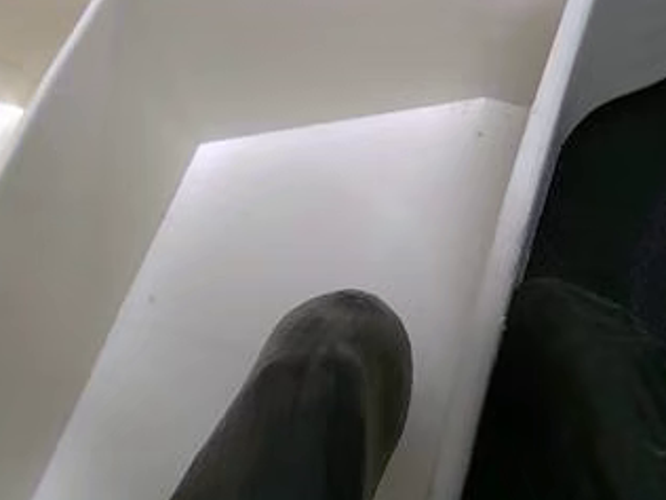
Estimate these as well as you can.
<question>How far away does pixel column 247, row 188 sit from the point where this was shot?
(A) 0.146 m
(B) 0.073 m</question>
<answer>(A)</answer>
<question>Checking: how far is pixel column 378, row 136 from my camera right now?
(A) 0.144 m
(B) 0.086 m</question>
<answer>(A)</answer>
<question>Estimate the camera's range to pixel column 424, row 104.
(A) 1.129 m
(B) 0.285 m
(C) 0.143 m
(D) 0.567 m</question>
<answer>(C)</answer>
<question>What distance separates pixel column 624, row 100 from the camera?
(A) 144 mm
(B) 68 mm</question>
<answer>(A)</answer>
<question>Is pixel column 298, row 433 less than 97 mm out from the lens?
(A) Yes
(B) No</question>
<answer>(A)</answer>
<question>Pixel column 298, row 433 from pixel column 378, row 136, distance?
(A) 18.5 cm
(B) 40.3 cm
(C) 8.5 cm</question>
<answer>(C)</answer>
